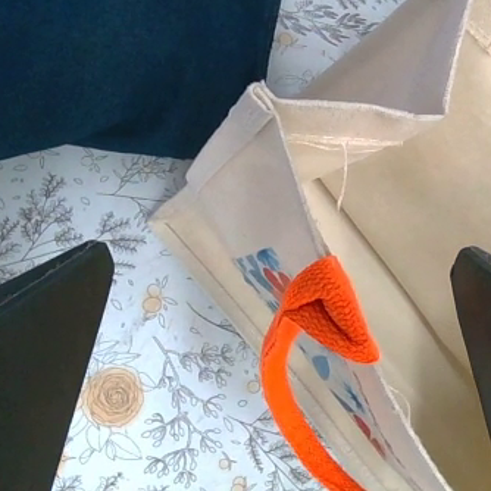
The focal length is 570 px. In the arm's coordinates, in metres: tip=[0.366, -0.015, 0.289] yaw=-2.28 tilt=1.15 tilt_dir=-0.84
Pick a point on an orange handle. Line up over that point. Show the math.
Orange handle: pixel (319, 307)
Spot straight below the gripper: (170, 304)
Gap right in the image ≈ 0.025 m
Gap up in the image ≈ -0.011 m
Image right, in the arm's axes = (cos(yaw), sin(yaw)) = (cos(-2.28), sin(-2.28)) = (-0.651, -0.759)
Image up, in the arm's axes = (-sin(yaw), cos(yaw)) = (0.759, -0.651)
Move = gap right × image right + gap up × image up = 0.025 × (-0.651, -0.759) + (-0.011) × (0.759, -0.651) = (-0.025, -0.012) m
New position = tip + move = (0.366, -0.015) + (-0.025, -0.012) = (0.341, -0.027) m
Length of the move = √((-0.025)² + (-0.012)²) = 0.028 m
Lined up already (within 0.02 m)? 0.028 ≥ 0.02, so no
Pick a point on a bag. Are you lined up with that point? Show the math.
Bag: pixel (469, 125)
Spot straight below the gripper: (170, 304)
Gap right in the image ≈ 0.133 m
Gap up in the image ≈ 0.086 m
Image right, in the arm's axes = (cos(yaw), sin(yaw)) = (cos(-2.28), sin(-2.28)) = (-0.651, -0.759)
Image up, in the arm's axes = (-sin(yaw), cos(yaw)) = (0.759, -0.651)
Move = gap right × image right + gap up × image up = 0.133 × (-0.651, -0.759) + 0.086 × (0.759, -0.651) = (-0.021, -0.157) m
New position = tip + move = (0.366, -0.015) + (-0.021, -0.157) = (0.345, -0.172) m
Length of the move = √((-0.021)² + (-0.157)²) = 0.158 m
Lined up (within 0.02 m)? 0.158 ≥ 0.02, so no
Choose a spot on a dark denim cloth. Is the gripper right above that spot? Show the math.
Dark denim cloth: pixel (106, 21)
Spot straight below the gripper: (170, 304)
Gap right in the image ≈ -0.056 m
Gap up in the image ≈ 0.162 m
Image right, in the arm's axes = (cos(yaw), sin(yaw)) = (cos(-2.28), sin(-2.28)) = (-0.651, -0.759)
Image up, in the arm's axes = (-sin(yaw), cos(yaw)) = (0.759, -0.651)
Move = gap right × image right + gap up × image up = -0.056 × (-0.651, -0.759) + 0.162 × (0.759, -0.651) = (0.159, -0.063) m
New position = tip + move = (0.366, -0.015) + (0.159, -0.063) = (0.525, -0.078) m
Length of the move = √(0.159² + (-0.063)²) = 0.171 m
Lined up (within 0.02 m)? 0.171 ≥ 0.02, so no
